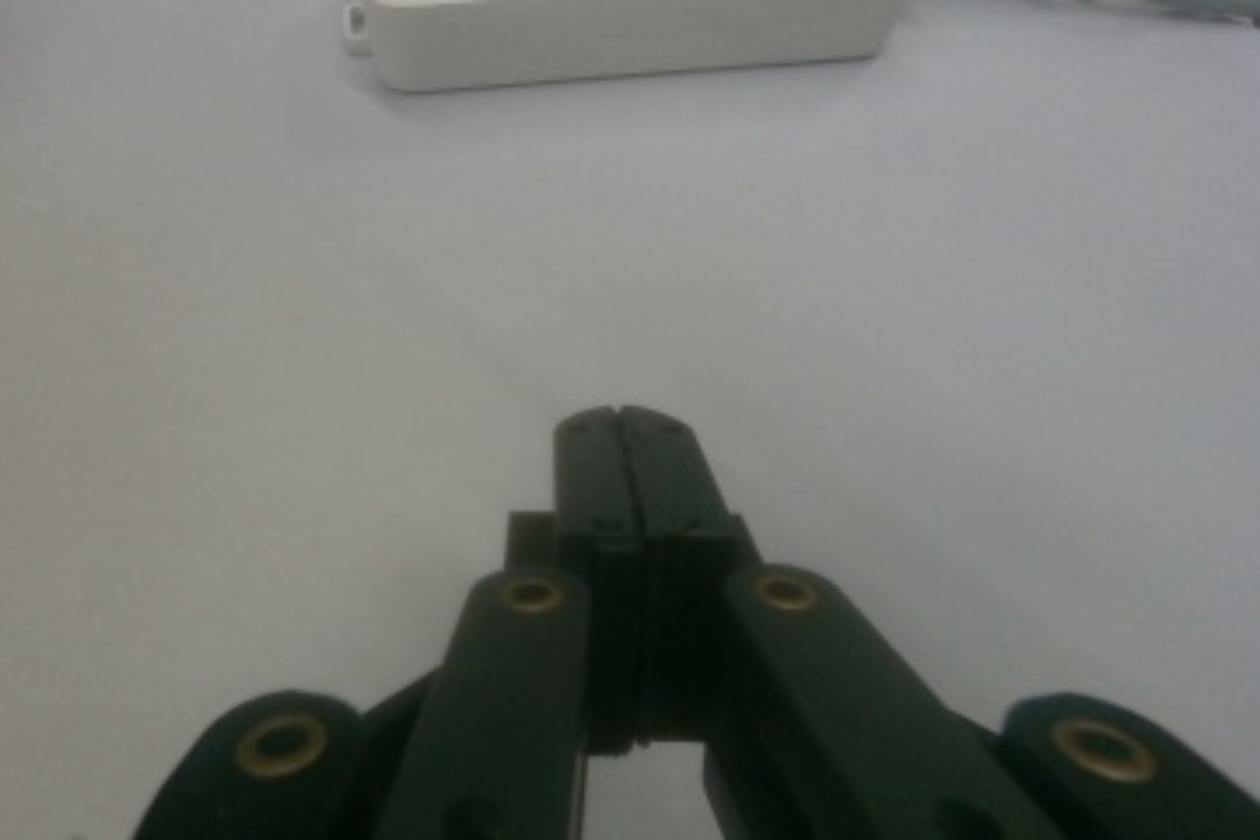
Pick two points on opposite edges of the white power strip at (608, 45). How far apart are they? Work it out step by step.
Physical size ≈ 17.0 cm
Opposite edges: (348, 45), (880, 45)
Size in the image = 880 - 348 = 532 px
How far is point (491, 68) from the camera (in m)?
0.225
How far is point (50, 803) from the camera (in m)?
0.129
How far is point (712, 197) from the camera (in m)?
0.211
